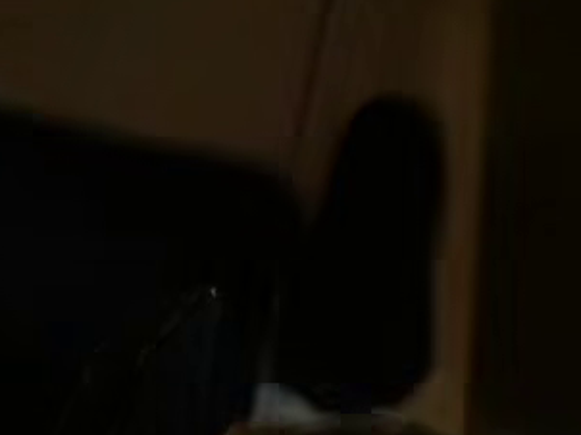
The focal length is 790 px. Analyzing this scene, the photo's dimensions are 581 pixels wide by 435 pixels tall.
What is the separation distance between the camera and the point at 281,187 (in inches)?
20.57

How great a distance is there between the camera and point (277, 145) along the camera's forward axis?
1.747ft

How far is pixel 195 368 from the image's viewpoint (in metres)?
0.101

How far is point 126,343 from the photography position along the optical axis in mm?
91

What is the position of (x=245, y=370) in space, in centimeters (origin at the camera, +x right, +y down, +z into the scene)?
(-2.6, 9.1, 47.7)

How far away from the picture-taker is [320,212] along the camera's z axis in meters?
0.518

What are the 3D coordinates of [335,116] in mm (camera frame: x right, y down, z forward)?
(32, -70, 546)

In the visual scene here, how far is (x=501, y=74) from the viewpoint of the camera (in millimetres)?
542

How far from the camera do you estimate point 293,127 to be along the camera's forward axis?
538 millimetres

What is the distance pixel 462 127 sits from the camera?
552mm

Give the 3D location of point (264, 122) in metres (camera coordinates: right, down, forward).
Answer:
(-0.016, -0.064, 0.536)

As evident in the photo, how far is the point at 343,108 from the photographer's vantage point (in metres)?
0.549

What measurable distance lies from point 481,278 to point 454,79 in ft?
0.519
